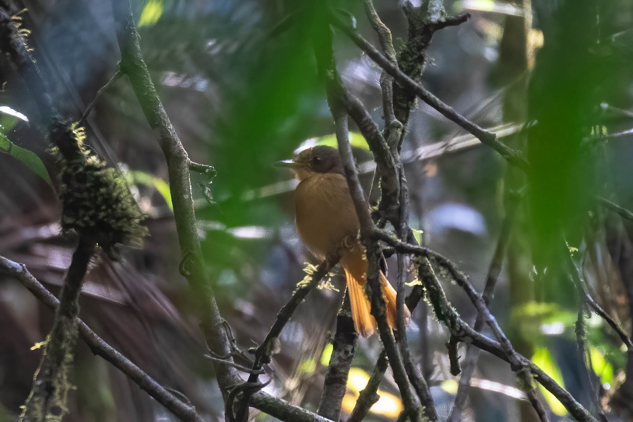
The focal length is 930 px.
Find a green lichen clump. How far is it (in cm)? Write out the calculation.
Pixel: (94, 194)
Endpoints: (55, 124), (127, 245)
Span in pixels = √((127 − 55)² + (245 − 124)²) = 141 px
True span ≈ 9.8 cm
Distance = focal length × true span / span in pixels = 930 × 9.8 / 141 = 64.6 cm
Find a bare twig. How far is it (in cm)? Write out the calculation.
Pixel: (367, 243)
Endpoints: (320, 57), (412, 418)
Span in pixels = √((412 − 320)² + (418 − 57)²) = 373 px
True span ≈ 28.6 cm
Distance = focal length × true span / span in pixels = 930 × 28.6 / 373 = 71.3 cm
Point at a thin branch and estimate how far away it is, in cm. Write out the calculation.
Pixel: (431, 98)
Endpoints: (330, 15), (526, 169)
Span in pixels = √((526 − 330)² + (169 − 15)²) = 249 px
True span ≈ 20.0 cm
Distance = focal length × true span / span in pixels = 930 × 20.0 / 249 = 74.7 cm
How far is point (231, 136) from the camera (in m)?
0.451
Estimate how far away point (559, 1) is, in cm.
46.3
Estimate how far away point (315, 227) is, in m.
1.086
